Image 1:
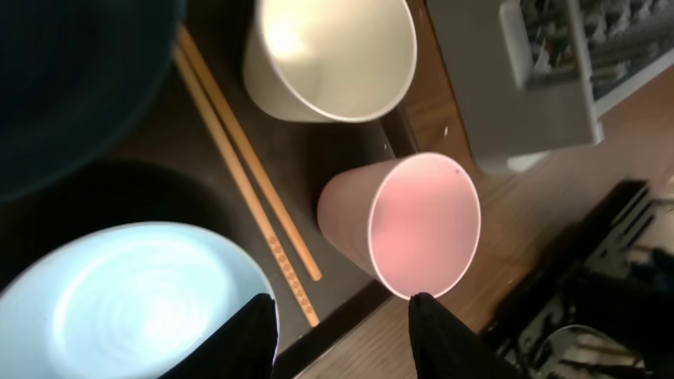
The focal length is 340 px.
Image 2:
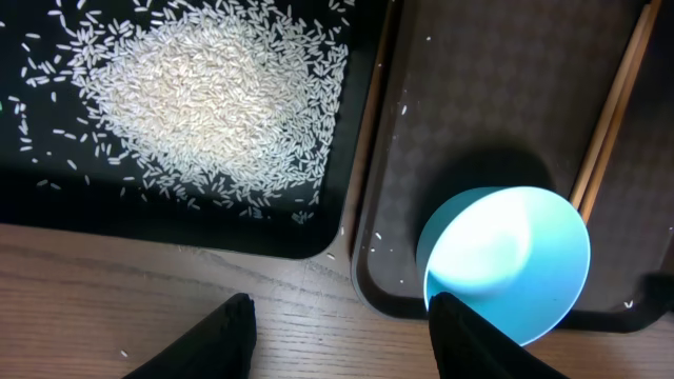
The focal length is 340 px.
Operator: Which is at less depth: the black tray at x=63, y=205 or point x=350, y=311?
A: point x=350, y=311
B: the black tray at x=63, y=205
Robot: B
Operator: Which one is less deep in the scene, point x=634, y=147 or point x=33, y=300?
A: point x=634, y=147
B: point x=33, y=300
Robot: B
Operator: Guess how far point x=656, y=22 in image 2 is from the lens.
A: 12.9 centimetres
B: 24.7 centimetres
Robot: B
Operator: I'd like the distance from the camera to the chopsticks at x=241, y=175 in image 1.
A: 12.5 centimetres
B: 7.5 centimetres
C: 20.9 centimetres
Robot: C
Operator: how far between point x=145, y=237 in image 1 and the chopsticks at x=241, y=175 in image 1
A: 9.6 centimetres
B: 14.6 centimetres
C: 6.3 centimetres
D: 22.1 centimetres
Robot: C
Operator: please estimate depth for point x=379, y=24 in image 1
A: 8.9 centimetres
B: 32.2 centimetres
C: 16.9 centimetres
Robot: C
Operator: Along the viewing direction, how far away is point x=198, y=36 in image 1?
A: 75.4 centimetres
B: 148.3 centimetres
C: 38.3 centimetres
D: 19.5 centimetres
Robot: D
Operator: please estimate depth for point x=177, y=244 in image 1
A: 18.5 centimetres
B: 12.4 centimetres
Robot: A
